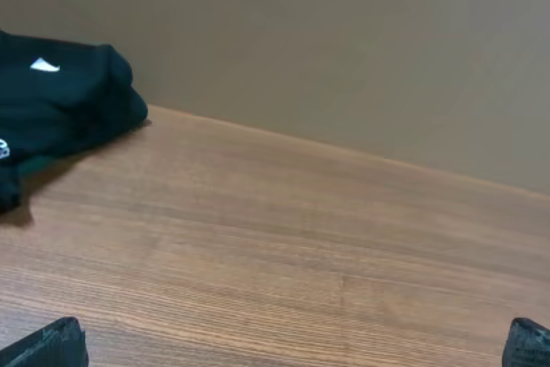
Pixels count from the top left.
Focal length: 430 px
Which way is the cloth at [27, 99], left or right of the gripper jaws? Return JSON. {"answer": "left"}
What's the approach-axis offset to the cloth from the fingertips in millimetres? Return JSON. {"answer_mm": 347}
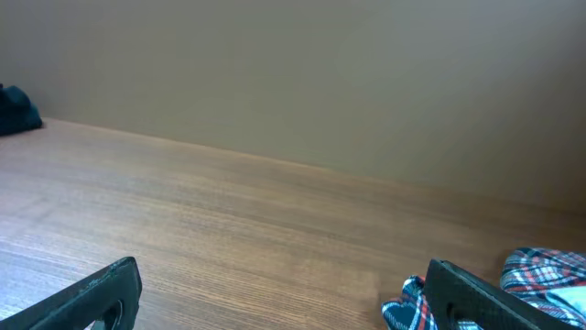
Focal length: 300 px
Which way is the plaid shirt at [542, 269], left or right of the gripper jaws? Return JSON. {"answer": "right"}
What's the approach-axis offset to the plaid shirt from the fingertips in millimetres? Return JSON. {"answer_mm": 187}
